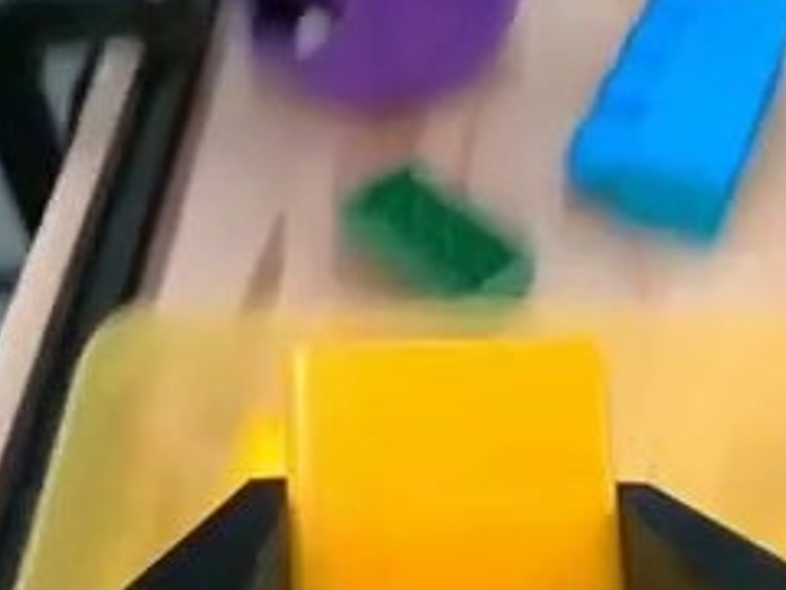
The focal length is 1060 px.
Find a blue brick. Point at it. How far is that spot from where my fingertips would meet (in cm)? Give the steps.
Where the fingertips would meet: pixel (461, 540), depth ≈ 11.0 cm
Blue brick: pixel (666, 136), depth ≈ 36.3 cm
Ahead = object depth − fingertip depth = 36.3 − 11.0 = 25.3 cm
Right of the fingertips ≈ 9.4 cm
Down from the fingertips ≈ -9.4 cm
Distance = √(ahead² + right² + down²) = √(25.3² + 9.4² + (-9.4)²) = 28.6 cm
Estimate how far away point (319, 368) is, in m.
0.103
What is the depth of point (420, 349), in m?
0.103
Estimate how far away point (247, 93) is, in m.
0.433
